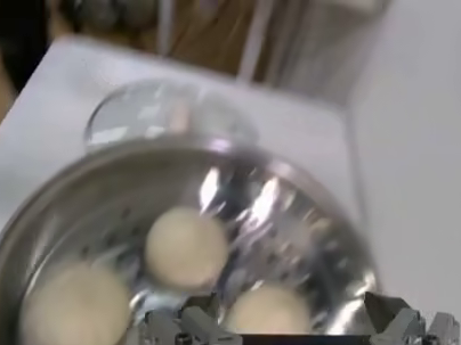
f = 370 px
Input: How much jaw opening does the baozi seen at [185, 246] require?
[A] 2.9 cm
[B] 7.6 cm
[C] 4.7 cm
Output: [B]
Input: how far away is the steamer seen at [22, 240] from the camera in this shot
[A] 15.6 cm
[B] 8.9 cm
[C] 27.3 cm
Output: [C]
Input: Estimate depth: the baozi seen at [185, 246].
[A] 20.9 cm
[B] 8.3 cm
[C] 13.1 cm
[D] 33.2 cm
Output: [D]
Input: If I drew a straight line from the steamer seen at [22, 240] to the baozi seen at [185, 246], how long would it be?
[A] 19.7 cm
[B] 7.5 cm
[C] 32.0 cm
[D] 12.2 cm
Output: [D]
